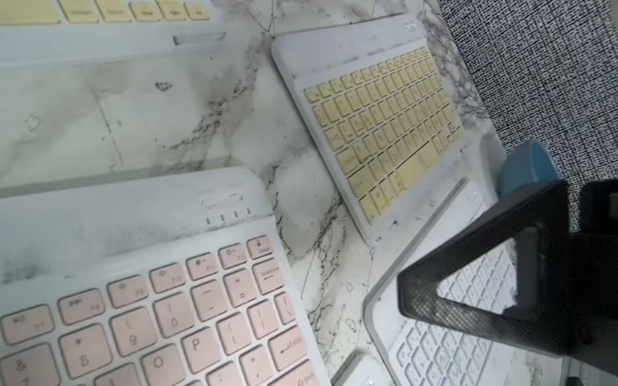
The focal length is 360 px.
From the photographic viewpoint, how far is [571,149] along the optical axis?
0.56 metres

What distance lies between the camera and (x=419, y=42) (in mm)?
413

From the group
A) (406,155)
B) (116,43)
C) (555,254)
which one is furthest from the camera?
(406,155)

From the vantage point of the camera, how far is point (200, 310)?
15.0cm

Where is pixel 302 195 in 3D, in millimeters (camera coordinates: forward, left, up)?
(222, 5, -2)

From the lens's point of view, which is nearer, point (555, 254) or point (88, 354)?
point (88, 354)

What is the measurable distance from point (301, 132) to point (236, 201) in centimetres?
7.7

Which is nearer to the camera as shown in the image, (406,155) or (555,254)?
(555,254)

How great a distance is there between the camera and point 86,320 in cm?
11.8

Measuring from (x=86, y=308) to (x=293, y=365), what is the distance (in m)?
0.10

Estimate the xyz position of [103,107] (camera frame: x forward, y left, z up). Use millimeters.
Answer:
(149, 89, 34)

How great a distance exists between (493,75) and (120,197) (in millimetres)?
573

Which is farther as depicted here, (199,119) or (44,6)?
(199,119)

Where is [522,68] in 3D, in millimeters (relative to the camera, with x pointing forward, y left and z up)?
(557, -287, 155)

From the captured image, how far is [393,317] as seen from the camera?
244 millimetres

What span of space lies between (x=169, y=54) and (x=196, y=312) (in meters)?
0.12

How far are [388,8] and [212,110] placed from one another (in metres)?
0.28

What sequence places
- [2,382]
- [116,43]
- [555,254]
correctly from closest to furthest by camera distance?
1. [2,382]
2. [555,254]
3. [116,43]

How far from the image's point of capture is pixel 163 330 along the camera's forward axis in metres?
0.14

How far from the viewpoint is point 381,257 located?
259mm

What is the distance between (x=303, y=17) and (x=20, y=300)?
0.828 feet

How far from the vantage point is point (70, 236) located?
0.406 ft

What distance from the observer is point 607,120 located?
1.755 feet
